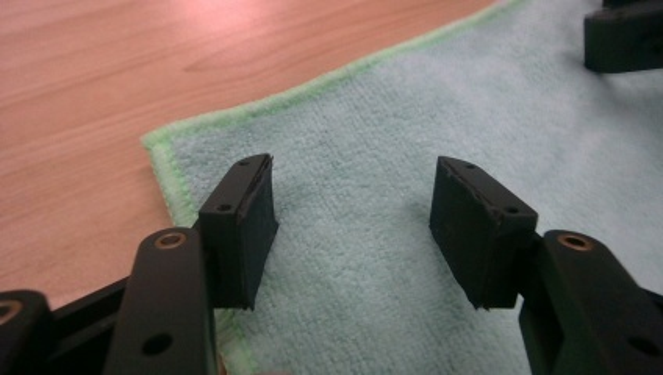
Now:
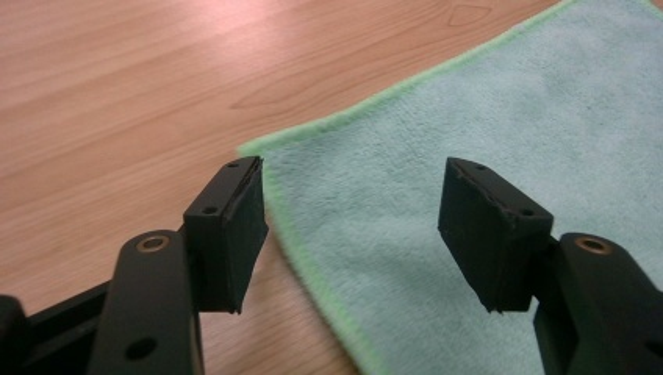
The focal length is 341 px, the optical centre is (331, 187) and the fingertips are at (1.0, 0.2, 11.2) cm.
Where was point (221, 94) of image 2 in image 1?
[174, 55]
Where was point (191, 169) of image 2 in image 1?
[132, 139]
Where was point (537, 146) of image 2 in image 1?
[516, 138]
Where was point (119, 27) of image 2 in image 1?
out of view
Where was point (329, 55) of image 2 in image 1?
[303, 16]
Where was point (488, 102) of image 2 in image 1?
[464, 87]
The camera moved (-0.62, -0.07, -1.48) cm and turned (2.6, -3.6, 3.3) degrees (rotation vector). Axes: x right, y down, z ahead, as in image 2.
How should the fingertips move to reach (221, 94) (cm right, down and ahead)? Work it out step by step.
Same point in image 1: (174, 55)
Lens distortion: small
Corrected for the turn = (174, 55) rotated by (-2.6, 3.6, -3.3) degrees = (195, 84)
Disparity in x = 195 - 221 = -26 px
Pixels from centre = 195 - 331 = -136 px
Depth = (focal length × move right - pixels from centre × move ahead) / disparity = (341 × (-0.62) - (-136) × (-1.48)) / (-26) = (-211.42 - 201.28) / (-26) = -412.7 / (-26) = 15.9 cm
Right of the camera = (x - centre x) × depth / focal length = (221 - 331) × 15.9 / 341 = -5.1 cm
Down from the camera = (y - centre y) × depth / focal length = (94 - 187) × 15.9 / 341 = -4.3 cm
Offset = (right, down, depth) - fingertips = (-5.1, -4.3, 15.9) - (1.0, 0.2, 11.2) = (-6.1, -4.5, 4.7) cm
Between the fingers? no
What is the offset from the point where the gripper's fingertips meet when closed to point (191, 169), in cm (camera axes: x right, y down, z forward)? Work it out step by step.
Same point in image 1: (132, 139)
Lens distortion: small
Corrected for the turn = (132, 139) rotated by (-2.6, 3.6, -3.3) degrees = (159, 166)
Disparity in x = 159 - 191 = -32 px
Pixels from centre = 159 - 331 = -172 px
Depth = (focal length × move right - pixels from centre × move ahead) / disparity = (341 × (-0.62) - (-172) × (-1.48)) / (-32) = (-211.42 - 254.56) / (-32) = -465.98 / (-32) = 14.6 cm
Right of the camera = (x - centre x) × depth / focal length = (191 - 331) × 14.6 / 341 = -6.0 cm
Down from the camera = (y - centre y) × depth / focal length = (169 - 187) × 14.6 / 341 = -0.8 cm
Offset = (right, down, depth) - fingertips = (-6.0, -0.8, 14.6) - (1.0, 0.2, 11.2) = (-7.0, -1.0, 3.4) cm
Between the fingers? no
